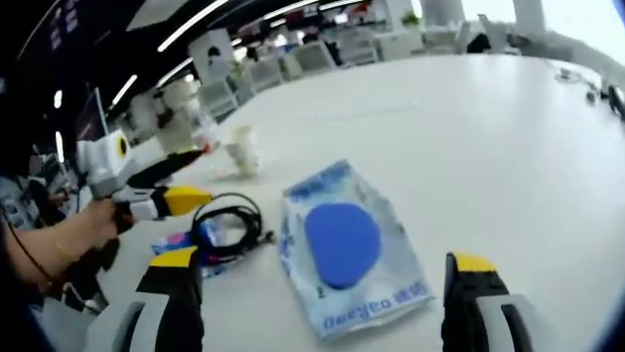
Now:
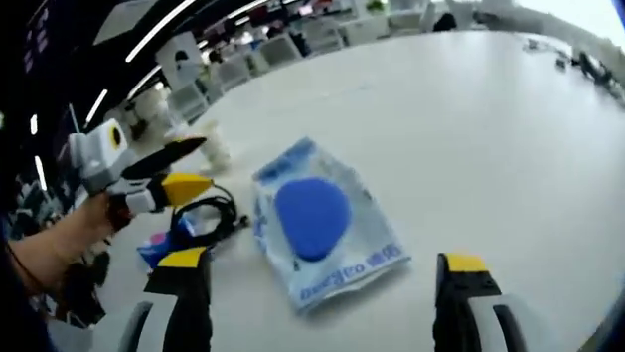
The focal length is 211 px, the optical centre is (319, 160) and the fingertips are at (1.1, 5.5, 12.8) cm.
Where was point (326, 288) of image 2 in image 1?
[350, 320]
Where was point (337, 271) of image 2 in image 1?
[363, 304]
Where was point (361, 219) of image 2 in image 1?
[391, 252]
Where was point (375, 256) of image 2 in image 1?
[402, 292]
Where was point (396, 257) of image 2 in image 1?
[423, 295]
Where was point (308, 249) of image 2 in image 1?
[335, 276]
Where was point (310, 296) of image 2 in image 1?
[333, 326]
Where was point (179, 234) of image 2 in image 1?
[198, 239]
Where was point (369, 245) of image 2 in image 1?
[397, 279]
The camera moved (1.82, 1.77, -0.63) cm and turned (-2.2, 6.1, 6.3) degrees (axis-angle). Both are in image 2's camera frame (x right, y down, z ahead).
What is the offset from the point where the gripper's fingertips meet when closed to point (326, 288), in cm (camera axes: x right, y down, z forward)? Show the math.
In image 1: (350, 320)
Lens distortion: too large to triangulate
Depth by eye: about 13.9 cm
Right of the camera: about 0.5 cm
Down from the camera: about 9.7 cm
Offset = (right, down, depth) - fingertips = (0.5, 9.7, 13.9) - (1.1, 5.5, 12.8) = (-0.6, 4.2, 1.1) cm
Between the fingers? no
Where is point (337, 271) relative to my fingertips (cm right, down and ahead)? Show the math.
In image 1: (363, 304)
Lens distortion: too large to triangulate
Depth by eye: about 15.5 cm
Right of the camera: about 1.4 cm
Down from the camera: about 9.1 cm
Offset = (right, down, depth) - fingertips = (1.4, 9.1, 15.5) - (1.1, 5.5, 12.8) = (0.3, 3.6, 2.7) cm
Between the fingers? no
